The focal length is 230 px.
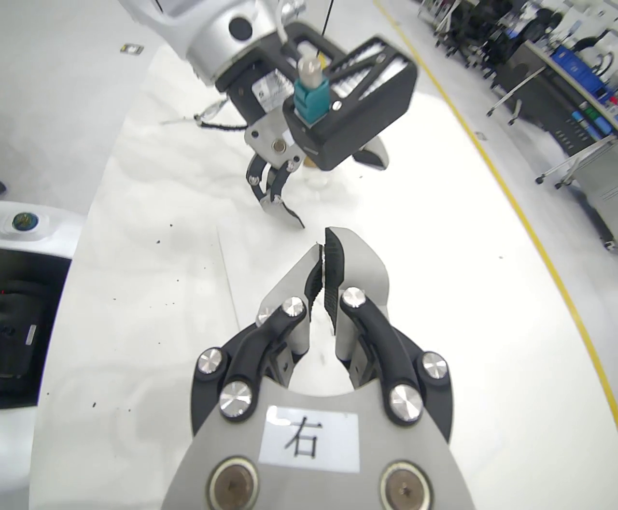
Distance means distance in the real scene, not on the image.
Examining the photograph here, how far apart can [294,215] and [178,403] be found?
7.63 inches

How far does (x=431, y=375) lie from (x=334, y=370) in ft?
0.49

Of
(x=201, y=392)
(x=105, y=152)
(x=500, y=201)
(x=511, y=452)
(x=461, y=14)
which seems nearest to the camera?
(x=201, y=392)

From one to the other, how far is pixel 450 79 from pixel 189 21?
155.29 inches

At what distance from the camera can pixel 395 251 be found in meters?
0.28

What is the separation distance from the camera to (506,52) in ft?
11.20

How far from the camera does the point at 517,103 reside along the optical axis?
2.57 m

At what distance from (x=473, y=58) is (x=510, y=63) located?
48.78 inches

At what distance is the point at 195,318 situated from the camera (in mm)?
191

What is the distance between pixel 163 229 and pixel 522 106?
4.05 m

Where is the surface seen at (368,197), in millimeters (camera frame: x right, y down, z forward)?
(71, -58, 312)

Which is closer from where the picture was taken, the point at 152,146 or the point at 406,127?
the point at 152,146

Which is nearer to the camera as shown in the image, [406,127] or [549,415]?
[549,415]

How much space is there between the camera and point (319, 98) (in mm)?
103

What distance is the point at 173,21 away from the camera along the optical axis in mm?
137

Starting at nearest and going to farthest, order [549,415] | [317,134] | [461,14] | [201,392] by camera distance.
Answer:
[201,392] → [317,134] → [549,415] → [461,14]

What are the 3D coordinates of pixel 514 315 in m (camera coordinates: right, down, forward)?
(0.247, 0.093, 0.278)

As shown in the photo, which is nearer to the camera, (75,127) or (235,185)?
(235,185)

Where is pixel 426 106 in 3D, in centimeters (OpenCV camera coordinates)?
(23.7, -28.7, 49.1)

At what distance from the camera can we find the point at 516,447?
0.20 m

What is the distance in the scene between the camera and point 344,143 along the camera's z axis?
12.3 centimetres

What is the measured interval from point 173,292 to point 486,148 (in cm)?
290.7

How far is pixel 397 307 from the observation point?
0.794 ft
